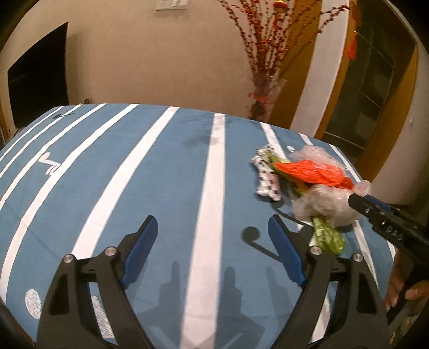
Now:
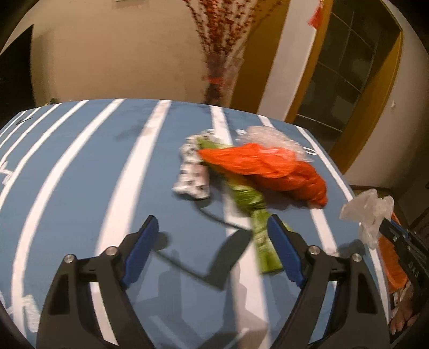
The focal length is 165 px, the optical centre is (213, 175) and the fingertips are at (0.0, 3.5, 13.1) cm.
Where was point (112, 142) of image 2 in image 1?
[182, 147]
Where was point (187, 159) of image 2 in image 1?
[261, 169]
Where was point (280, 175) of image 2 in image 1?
[333, 184]
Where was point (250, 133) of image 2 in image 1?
[304, 151]
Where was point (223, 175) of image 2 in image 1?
[294, 184]
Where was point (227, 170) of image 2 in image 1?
[298, 180]
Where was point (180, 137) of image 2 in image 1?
[245, 149]
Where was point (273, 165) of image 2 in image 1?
[327, 177]
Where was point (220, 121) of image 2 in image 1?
[272, 137]
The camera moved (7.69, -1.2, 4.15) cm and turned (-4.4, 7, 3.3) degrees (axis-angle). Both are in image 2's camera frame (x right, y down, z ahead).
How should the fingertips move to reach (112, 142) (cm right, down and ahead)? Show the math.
In image 1: (182, 147)
Lens distortion: too large to triangulate
Depth by eye ~ 23.4 cm
Right of the camera ~ -16.8 cm
Down from the camera ~ -5.5 cm
From the fingertips = (right, down, depth) - fingertips = (-16.8, -5.5, 23.4) - (0.0, 3.5, 13.1) = (-16.8, -9.0, 10.3) cm
Between the fingers? no
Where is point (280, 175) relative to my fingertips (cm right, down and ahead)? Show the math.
In image 1: (333, 184)
Lens distortion: too large to triangulate
Depth by eye ~ 17.1 cm
Right of the camera ~ 7.4 cm
Down from the camera ~ 0.0 cm
From the fingertips = (right, down, depth) - fingertips = (7.4, 0.0, 17.1) - (0.0, 3.5, 13.1) = (7.4, -3.5, 4.0) cm
Between the fingers? no
